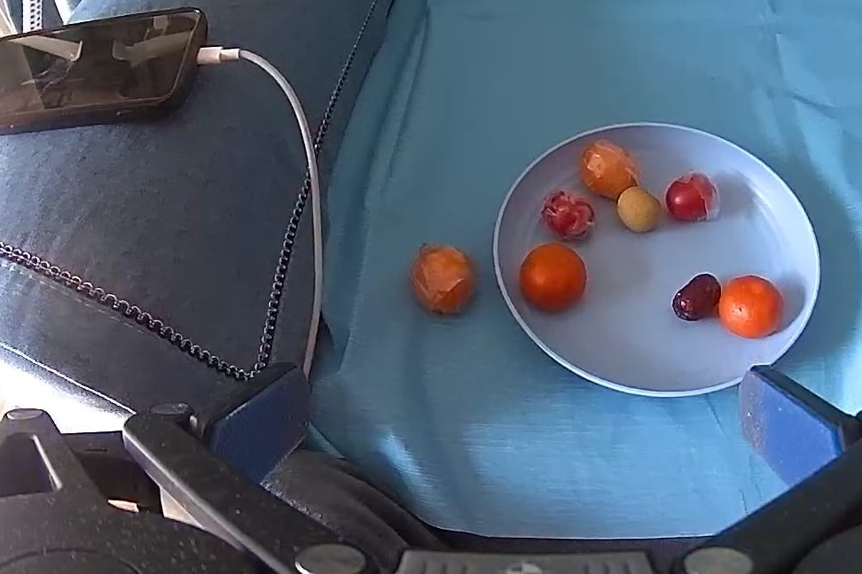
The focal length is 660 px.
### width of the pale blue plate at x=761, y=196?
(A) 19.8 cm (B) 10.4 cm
(A) 19.8 cm

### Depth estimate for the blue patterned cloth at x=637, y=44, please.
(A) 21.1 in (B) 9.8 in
(A) 21.1 in

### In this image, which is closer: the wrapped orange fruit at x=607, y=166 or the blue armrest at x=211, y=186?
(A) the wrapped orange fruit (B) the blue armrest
(B) the blue armrest

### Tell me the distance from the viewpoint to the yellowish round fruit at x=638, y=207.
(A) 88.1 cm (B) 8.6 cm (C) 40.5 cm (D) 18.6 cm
(C) 40.5 cm

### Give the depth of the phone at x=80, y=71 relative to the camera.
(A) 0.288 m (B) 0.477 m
(A) 0.288 m

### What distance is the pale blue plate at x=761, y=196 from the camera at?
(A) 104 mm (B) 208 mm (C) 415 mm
(C) 415 mm

